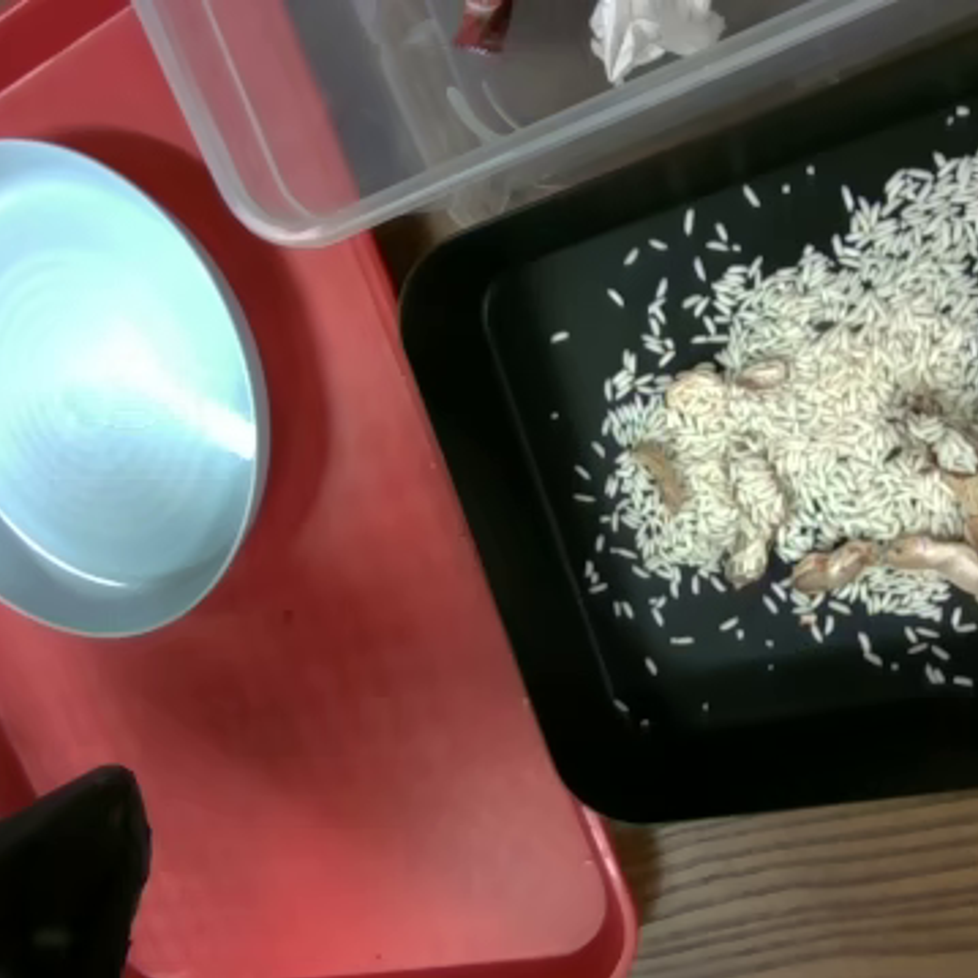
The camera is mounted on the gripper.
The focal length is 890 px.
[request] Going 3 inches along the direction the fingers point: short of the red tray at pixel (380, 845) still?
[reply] yep
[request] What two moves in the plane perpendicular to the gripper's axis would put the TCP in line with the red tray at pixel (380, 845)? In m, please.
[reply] 0.079 meters to the left and 0.212 meters down
